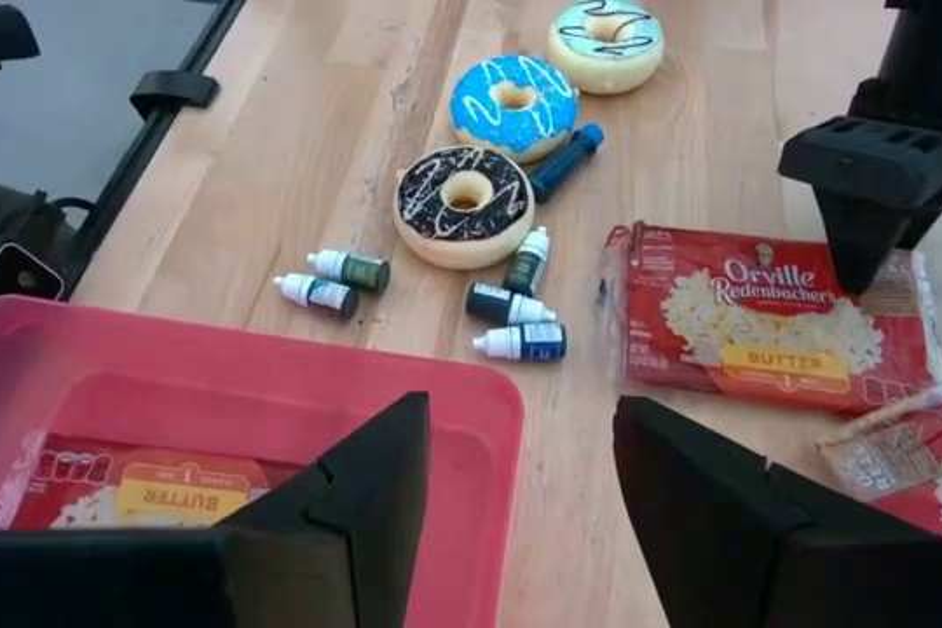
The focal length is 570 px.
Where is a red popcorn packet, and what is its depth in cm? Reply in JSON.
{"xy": [744, 325], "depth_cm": 29.4}
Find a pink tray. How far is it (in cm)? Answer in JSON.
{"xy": [46, 367], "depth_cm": 29.4}
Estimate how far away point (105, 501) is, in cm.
26.6
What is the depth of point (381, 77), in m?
0.415
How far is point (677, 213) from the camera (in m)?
0.350
